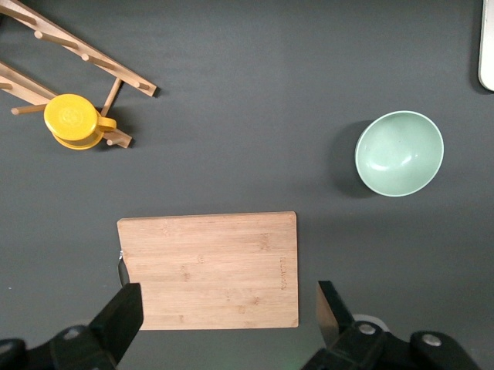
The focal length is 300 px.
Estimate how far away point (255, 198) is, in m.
0.547
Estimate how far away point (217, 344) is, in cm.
62.4
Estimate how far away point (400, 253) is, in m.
0.559
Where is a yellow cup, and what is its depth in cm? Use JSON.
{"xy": [78, 126], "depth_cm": 42.5}
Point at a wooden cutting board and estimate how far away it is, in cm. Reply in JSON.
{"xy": [211, 271], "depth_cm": 57.1}
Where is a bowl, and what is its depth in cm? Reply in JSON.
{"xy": [400, 148], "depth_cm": 50.3}
